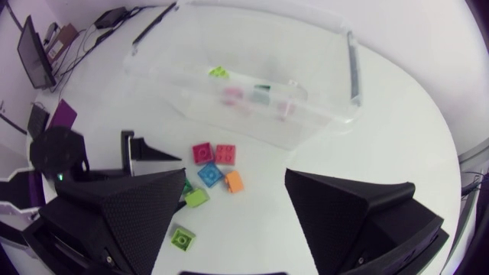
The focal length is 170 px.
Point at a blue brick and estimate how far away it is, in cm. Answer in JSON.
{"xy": [211, 175], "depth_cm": 27.2}
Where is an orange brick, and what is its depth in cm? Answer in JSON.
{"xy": [233, 182], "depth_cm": 25.3}
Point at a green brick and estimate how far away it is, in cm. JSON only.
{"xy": [184, 237], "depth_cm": 23.5}
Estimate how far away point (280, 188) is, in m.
0.272
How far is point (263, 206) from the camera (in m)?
0.263
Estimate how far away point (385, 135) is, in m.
0.283
